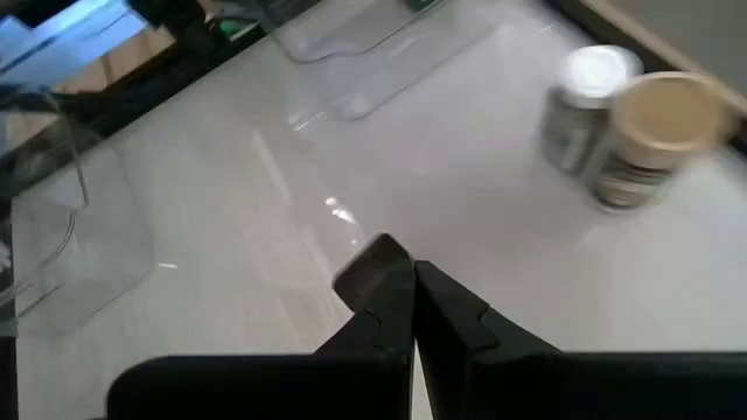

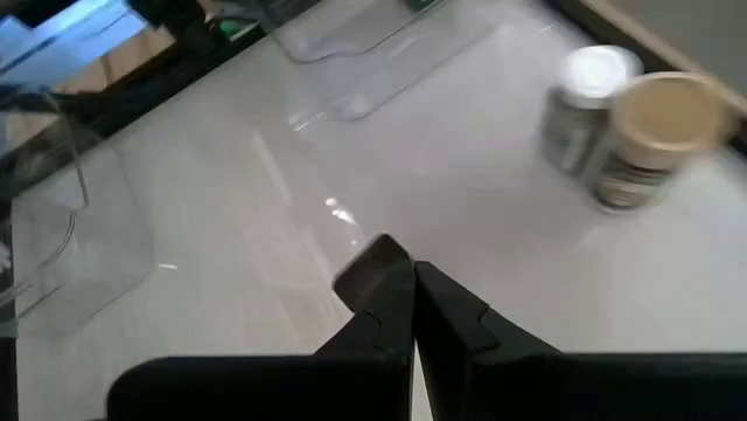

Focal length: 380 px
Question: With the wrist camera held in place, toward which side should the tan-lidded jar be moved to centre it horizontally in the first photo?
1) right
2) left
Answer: 2

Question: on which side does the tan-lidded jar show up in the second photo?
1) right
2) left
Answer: 1

